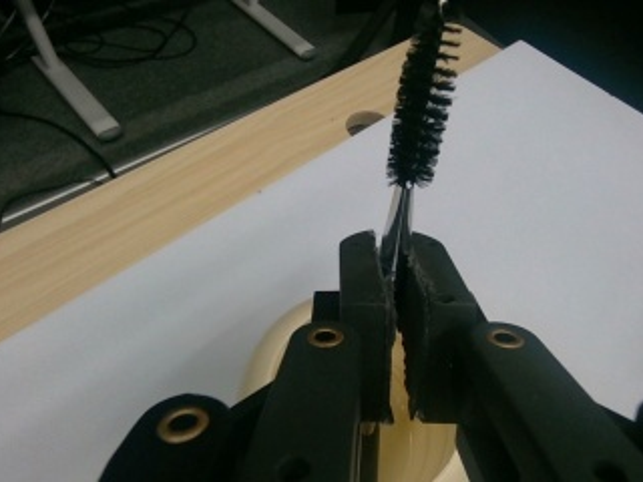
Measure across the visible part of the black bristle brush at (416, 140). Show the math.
Real size: about 1.0 cm
Edges: (392, 137), (438, 144)
Size in pixels = sqrt((438 - 392)^2 + (144 - 137)^2) = 47 px
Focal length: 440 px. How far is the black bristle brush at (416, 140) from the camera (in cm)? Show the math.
Depth = focal length * real size / size in pixels = 440 * 1.0 / 47 = 9.4 cm
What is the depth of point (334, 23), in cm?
172.4
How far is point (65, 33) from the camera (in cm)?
148.2
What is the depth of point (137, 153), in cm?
124.0
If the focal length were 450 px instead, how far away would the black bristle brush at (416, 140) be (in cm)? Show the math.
Depth = focal length * real size / size in pixels = 450 * 1.0 / 47 = 9.6 cm
